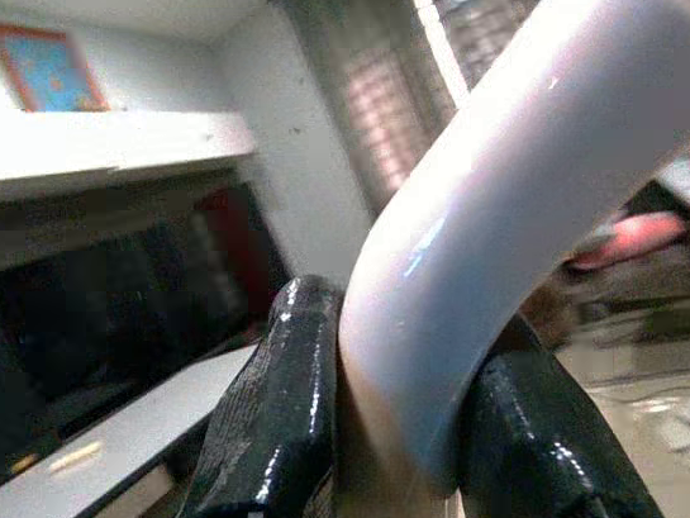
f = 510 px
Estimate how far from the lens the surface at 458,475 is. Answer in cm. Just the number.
7.0

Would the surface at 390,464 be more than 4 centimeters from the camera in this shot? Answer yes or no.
yes

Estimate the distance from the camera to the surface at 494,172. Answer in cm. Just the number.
6.1

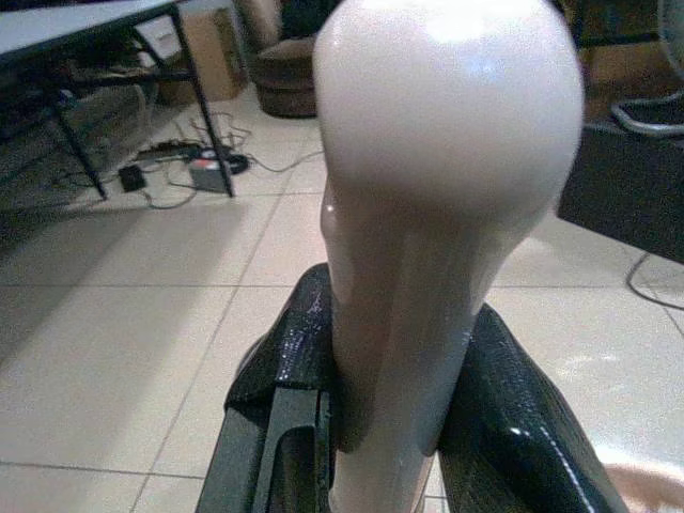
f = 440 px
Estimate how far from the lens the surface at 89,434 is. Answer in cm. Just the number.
85.1

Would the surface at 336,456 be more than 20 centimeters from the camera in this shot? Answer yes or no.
no

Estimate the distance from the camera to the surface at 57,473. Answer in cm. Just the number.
80.3

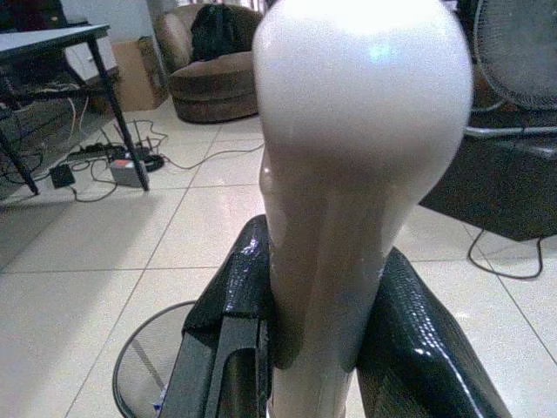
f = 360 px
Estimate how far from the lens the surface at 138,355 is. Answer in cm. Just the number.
59.1

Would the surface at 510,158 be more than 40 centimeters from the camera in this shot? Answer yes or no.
yes

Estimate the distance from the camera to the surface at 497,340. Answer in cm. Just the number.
79.4

